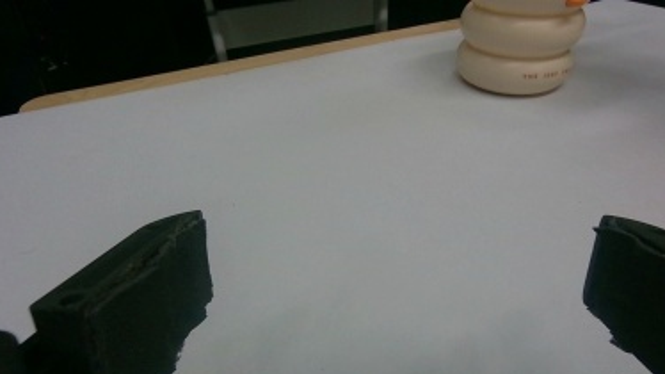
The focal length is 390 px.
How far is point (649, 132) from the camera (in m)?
0.290
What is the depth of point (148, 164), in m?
0.272
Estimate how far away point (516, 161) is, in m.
0.265
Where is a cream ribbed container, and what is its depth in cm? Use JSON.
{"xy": [521, 32], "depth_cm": 30.4}
